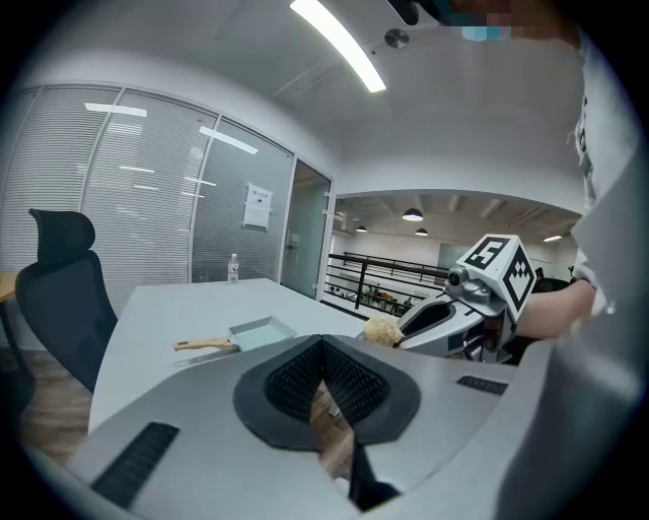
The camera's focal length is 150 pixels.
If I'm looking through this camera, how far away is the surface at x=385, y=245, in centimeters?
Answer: 321.5 centimeters.
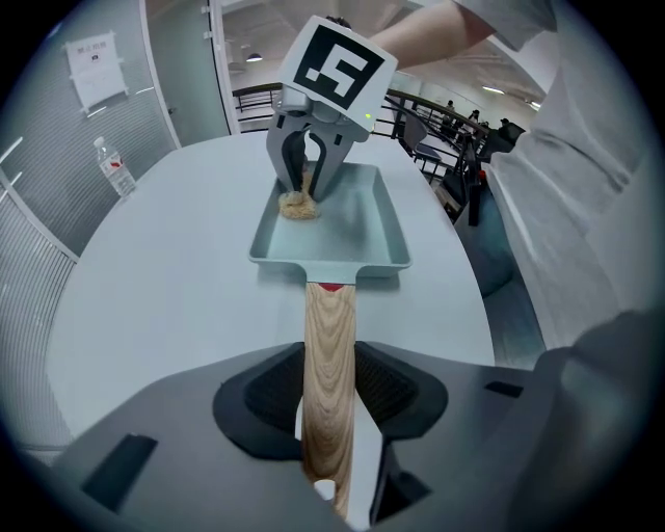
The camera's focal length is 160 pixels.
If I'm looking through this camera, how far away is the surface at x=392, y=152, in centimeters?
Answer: 34.1 centimeters.
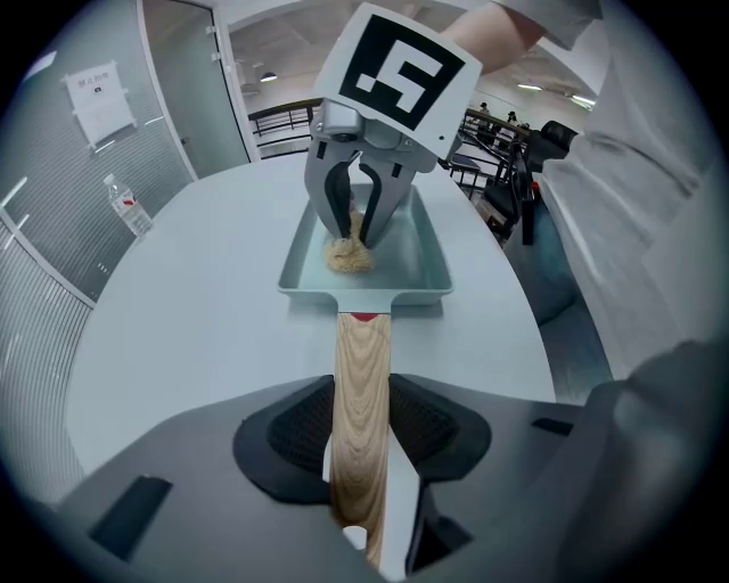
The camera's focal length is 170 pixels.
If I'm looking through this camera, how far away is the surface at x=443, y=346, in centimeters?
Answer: 15.1 centimeters.
